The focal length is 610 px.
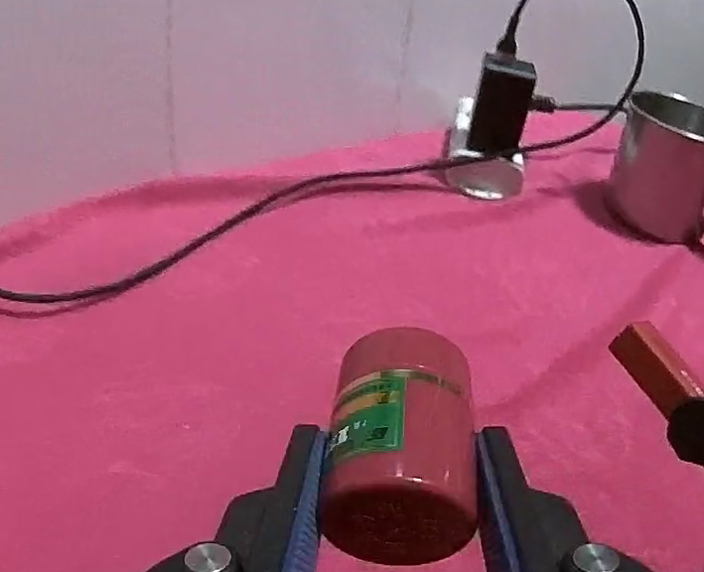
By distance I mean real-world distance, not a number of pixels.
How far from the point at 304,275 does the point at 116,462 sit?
15.1 cm

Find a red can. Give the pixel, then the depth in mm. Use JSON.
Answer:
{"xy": [400, 456], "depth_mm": 97}

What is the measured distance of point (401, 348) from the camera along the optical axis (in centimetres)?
11.8

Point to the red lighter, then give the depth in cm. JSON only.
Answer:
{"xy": [661, 371], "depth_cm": 16.2}

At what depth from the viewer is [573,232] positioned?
0.40 m

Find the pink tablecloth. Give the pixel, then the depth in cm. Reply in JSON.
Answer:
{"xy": [207, 347], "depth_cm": 28.9}

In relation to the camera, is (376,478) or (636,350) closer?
(376,478)

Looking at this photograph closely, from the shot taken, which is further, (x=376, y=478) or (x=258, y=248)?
(x=258, y=248)

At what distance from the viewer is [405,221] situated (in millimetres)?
393

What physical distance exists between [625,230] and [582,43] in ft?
0.90

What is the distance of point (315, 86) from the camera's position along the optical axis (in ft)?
1.43

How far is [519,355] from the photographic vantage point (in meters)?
0.30

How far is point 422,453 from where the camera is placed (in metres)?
0.10

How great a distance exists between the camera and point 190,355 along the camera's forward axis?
284 mm

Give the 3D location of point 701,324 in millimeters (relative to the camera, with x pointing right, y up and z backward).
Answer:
(213, -23, -331)

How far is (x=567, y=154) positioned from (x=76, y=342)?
41.8cm

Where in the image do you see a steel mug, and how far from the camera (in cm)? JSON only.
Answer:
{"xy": [676, 178], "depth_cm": 37.6}

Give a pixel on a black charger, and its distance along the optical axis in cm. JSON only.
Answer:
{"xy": [502, 108], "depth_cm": 40.0}

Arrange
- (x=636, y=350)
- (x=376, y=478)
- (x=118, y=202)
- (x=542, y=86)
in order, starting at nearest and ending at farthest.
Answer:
(x=376, y=478) → (x=636, y=350) → (x=118, y=202) → (x=542, y=86)

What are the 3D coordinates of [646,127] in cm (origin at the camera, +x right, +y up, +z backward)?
(19.9, 11.0, -37.3)

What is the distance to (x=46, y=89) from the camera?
0.33 m
